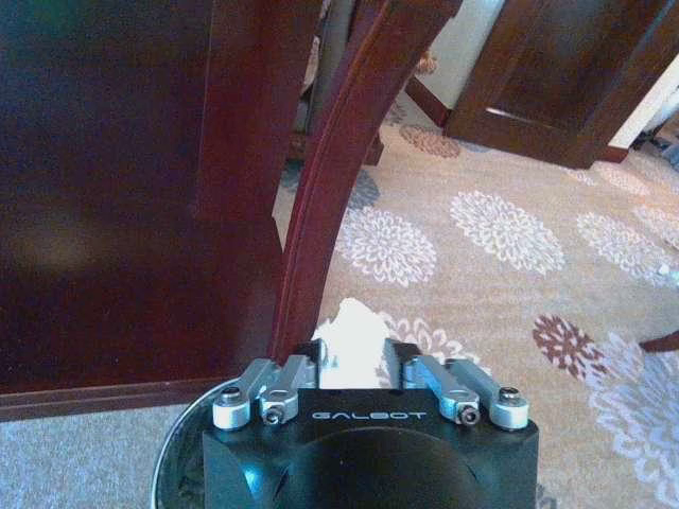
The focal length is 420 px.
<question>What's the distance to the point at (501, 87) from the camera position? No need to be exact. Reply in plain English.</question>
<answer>In this image, the depth of the point at (501, 87) is roughly 186 centimeters.</answer>
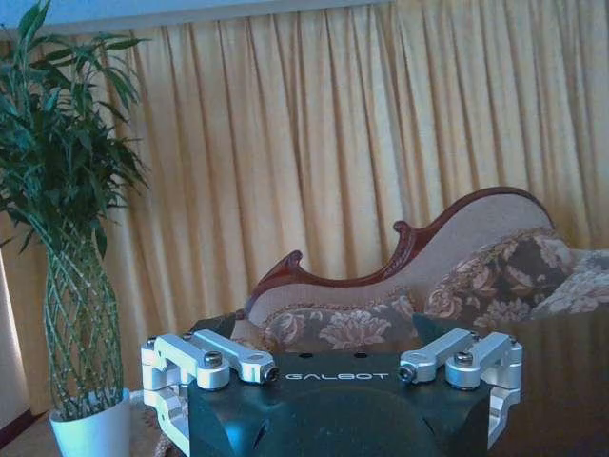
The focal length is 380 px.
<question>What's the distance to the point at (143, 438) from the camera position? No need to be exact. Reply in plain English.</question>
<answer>In this image, the depth of the point at (143, 438) is roughly 201 centimeters.</answer>
